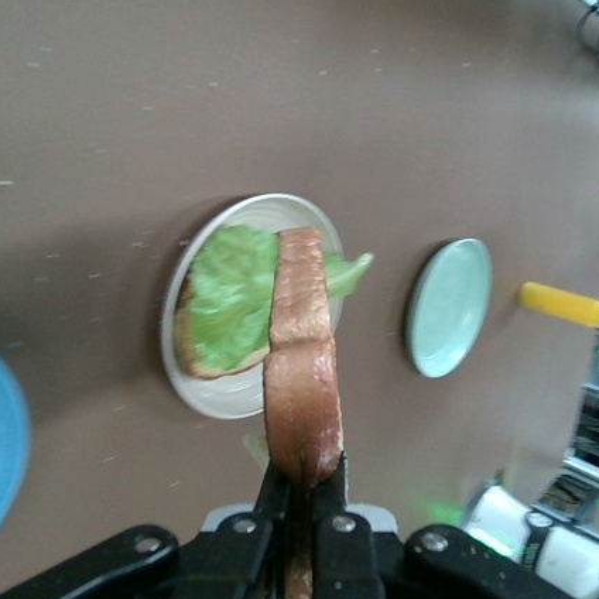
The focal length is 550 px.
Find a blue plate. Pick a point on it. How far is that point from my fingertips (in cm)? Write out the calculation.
Where the fingertips would meet: at (306, 481), depth: about 16.4 cm
Blue plate: at (451, 297), depth: about 79.3 cm
Ahead = object depth - fingertip depth = 79.3 - 16.4 = 62.9 cm
Right of the fingertips: about 17.0 cm
Down from the fingertips: about -2.9 cm
Straight-line distance = sqrt(ahead^2 + right^2 + down^2) = sqrt(62.9^2 + 17.0^2 + (-2.9)^2) = 65.2 cm
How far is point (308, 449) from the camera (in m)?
0.135
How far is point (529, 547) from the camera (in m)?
1.055
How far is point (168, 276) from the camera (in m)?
0.423
